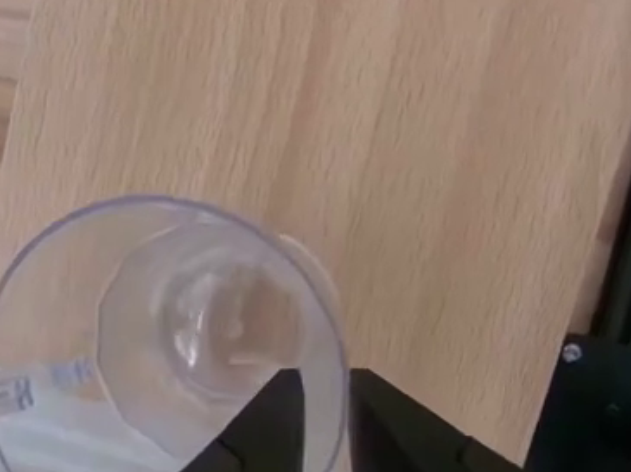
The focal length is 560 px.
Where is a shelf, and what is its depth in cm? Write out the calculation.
Position in the image: (424, 185)
Edges: (26, 43), (605, 222)
Span in pixels = sqrt((605 - 26)^2 + (222 - 43)^2) = 606 px
True span: about 19.6 cm
Distance = focal length * true span / span in pixels = 560 * 19.6 / 606 = 18.1 cm
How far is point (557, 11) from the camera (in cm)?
16.6
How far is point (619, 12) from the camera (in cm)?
16.4
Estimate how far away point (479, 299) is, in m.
0.173
